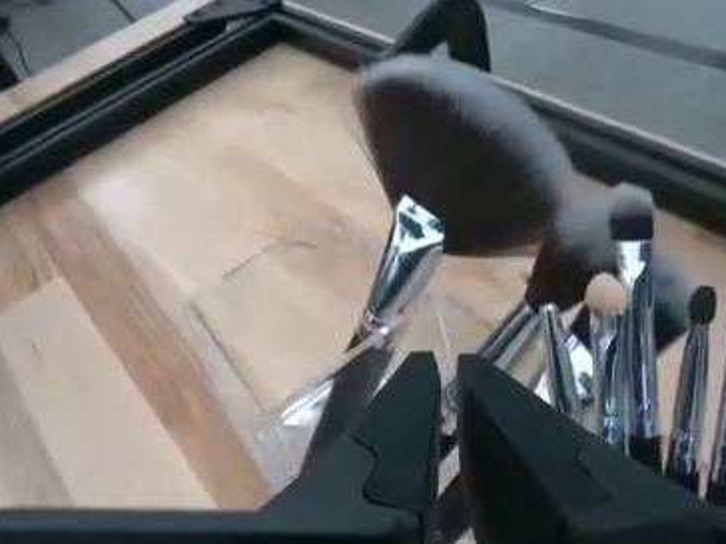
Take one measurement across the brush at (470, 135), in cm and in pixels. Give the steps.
Physical size ≈ 3.7 cm
Opposite edges: (411, 197), (511, 93)
Size in the image = sqrt((511 - 411)^2 + (197 - 93)^2) = 144 px
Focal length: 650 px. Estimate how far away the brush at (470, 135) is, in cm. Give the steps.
Depth = focal length * physical size / size in the image = 650 * 3.7 / 144 = 16.7 cm
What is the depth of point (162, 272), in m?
0.340
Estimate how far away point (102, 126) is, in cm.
44.0
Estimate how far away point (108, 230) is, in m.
0.376
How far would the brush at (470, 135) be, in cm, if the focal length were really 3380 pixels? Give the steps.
Depth = focal length * physical size / size in the image = 3380 * 3.7 / 144 = 86.8 cm
